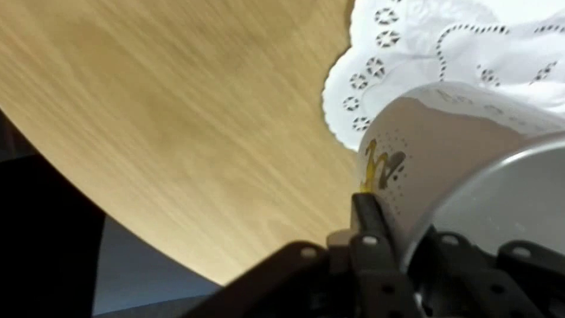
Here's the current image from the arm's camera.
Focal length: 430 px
<question>Distance of the surface at (x=334, y=105) from camera < 0.4 m? True or false?</question>
<answer>true</answer>
<question>which one is more distant the surface at (x=210, y=267) or the surface at (x=283, y=134)
Use a full sentence.</question>
<answer>From the camera's viewpoint, the farther of the surface at (x=210, y=267) and the surface at (x=283, y=134) is the surface at (x=210, y=267).</answer>
<question>More than 0.5 m between the camera and the surface at (x=30, y=28)? True or false?</question>
<answer>false</answer>
